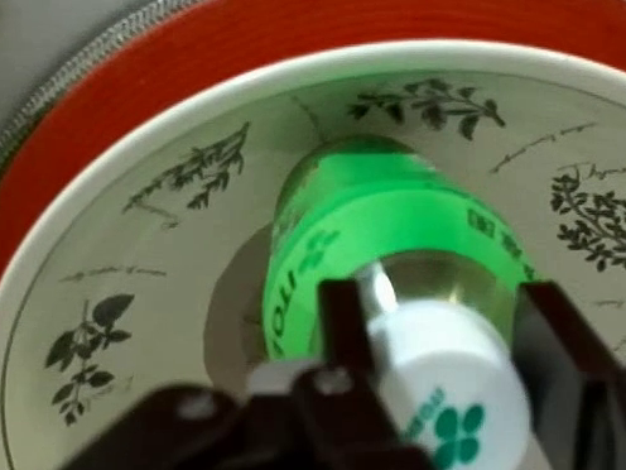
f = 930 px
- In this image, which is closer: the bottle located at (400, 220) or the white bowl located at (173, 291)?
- The bottle
